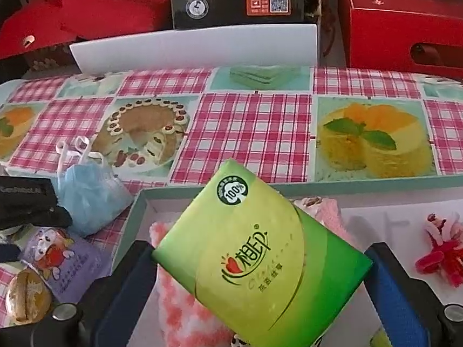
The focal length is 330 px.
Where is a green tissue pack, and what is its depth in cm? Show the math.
Location: (261, 269)
Edges: (218, 317), (302, 210)
Span in the image = √((302 - 218)² + (317 - 210)²) = 136 px
Real span ≈ 4.1 cm
Distance = focal length · real span / span in the image = 330 · 4.1 / 136 = 9.9 cm
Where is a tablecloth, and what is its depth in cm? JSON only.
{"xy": [251, 104], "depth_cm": 35.1}
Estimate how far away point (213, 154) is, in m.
0.312
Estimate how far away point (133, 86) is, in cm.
40.4
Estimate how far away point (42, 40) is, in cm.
51.4
